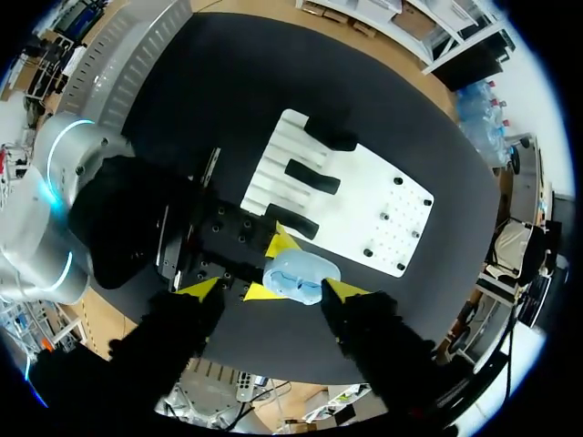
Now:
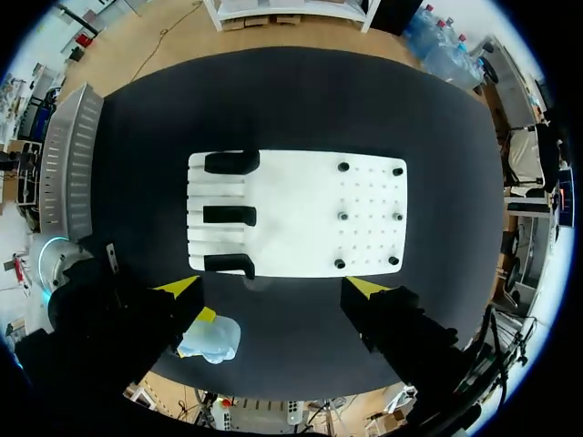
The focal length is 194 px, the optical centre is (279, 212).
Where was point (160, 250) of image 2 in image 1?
[209, 182]
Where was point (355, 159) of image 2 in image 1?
[406, 180]
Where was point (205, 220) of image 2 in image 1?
[286, 172]
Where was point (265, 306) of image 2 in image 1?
hidden
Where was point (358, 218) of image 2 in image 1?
[392, 223]
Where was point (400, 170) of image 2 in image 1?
[429, 202]
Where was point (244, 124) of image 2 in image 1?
[341, 110]
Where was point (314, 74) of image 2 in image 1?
[401, 102]
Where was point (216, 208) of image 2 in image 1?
[301, 165]
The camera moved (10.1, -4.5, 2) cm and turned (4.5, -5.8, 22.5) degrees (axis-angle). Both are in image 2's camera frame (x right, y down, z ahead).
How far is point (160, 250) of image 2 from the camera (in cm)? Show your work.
In image 1: (209, 182)
Lens distortion: too large to triangulate
Depth by eye ≈ 24.5 cm
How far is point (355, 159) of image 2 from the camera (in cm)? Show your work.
In image 1: (406, 180)
Lens distortion: too large to triangulate
Depth by eye ≈ 22.3 cm
